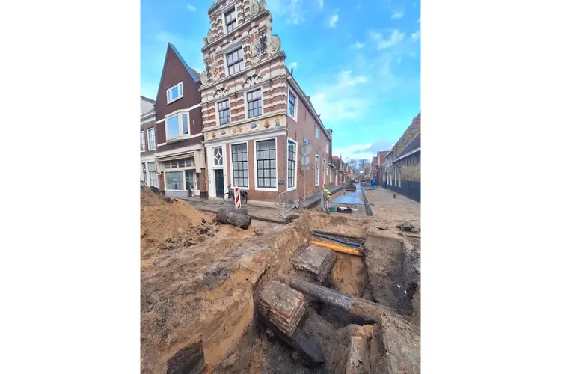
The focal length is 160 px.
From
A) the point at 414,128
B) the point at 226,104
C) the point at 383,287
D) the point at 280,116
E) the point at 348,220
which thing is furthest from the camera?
the point at 414,128

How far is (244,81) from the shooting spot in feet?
25.4

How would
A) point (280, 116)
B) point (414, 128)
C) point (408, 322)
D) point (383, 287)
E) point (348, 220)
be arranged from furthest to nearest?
point (414, 128), point (280, 116), point (348, 220), point (383, 287), point (408, 322)

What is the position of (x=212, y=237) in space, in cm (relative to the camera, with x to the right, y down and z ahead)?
(-167, 123, 398)

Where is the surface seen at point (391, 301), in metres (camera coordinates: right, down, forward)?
(2.31, 2.37, 3.39)

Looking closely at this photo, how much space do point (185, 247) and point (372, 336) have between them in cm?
351

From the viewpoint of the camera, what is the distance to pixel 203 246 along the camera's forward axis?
3.45m

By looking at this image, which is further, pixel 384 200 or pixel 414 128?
pixel 414 128

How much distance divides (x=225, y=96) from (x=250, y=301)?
885 centimetres

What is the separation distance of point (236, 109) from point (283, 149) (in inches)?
128

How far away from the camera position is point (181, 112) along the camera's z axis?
9.61m

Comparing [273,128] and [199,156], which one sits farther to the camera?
[199,156]

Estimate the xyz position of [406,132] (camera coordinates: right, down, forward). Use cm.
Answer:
(993, -433, 1284)

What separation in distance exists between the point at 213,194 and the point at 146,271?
7065mm

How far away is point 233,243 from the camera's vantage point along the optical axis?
11.7 feet

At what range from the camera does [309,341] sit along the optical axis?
2463 millimetres

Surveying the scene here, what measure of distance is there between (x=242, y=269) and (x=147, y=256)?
1904 millimetres

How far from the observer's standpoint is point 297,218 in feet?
17.2

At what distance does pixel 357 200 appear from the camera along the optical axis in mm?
9805

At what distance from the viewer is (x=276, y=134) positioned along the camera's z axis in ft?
23.8

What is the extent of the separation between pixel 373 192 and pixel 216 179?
1292 centimetres

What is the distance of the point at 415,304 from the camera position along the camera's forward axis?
89.7 inches
